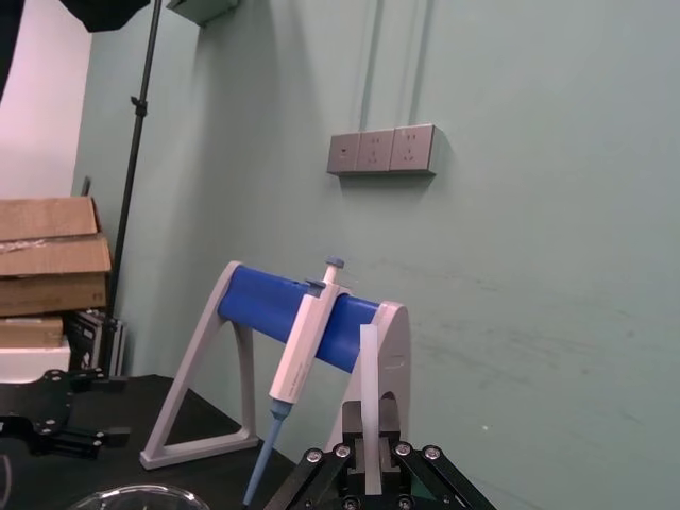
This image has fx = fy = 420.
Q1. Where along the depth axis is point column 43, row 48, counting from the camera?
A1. ~2.125 m

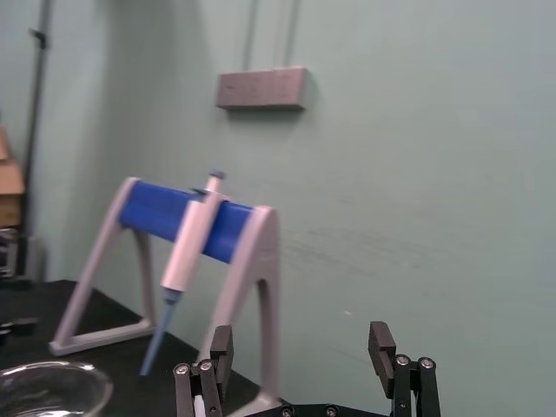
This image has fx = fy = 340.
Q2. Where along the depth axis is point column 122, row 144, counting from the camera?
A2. ~1.199 m

